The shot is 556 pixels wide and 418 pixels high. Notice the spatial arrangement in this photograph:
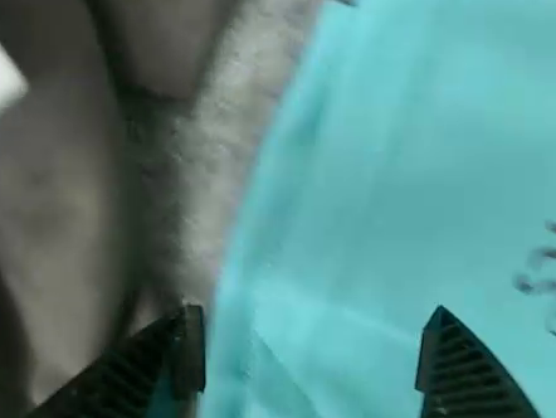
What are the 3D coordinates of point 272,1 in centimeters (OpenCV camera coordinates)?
(-0.1, -4.6, 12.8)

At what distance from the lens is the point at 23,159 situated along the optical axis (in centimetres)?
10.8

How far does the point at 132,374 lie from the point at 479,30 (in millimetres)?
101

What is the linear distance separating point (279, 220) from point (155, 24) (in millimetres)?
57

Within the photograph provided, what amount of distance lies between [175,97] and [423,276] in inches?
2.87

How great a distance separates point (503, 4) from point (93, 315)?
113 millimetres

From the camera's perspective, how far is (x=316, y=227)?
0.14 meters

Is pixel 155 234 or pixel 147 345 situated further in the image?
pixel 155 234

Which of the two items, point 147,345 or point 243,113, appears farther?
point 243,113

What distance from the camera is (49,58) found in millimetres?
99

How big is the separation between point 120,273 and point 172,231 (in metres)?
0.02

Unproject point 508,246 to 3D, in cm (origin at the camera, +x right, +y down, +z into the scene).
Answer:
(5.4, 0.9, 14.0)

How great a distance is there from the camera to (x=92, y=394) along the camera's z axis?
3.64 inches

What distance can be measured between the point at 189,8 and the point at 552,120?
84mm

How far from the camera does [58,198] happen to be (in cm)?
11.2

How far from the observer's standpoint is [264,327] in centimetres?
14.9

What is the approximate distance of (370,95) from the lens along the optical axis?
0.13 m

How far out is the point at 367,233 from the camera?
0.14m

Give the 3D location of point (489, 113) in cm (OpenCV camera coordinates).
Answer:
(4.7, -2.1, 13.3)

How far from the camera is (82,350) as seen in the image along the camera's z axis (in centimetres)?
13.3

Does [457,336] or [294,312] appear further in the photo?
[294,312]
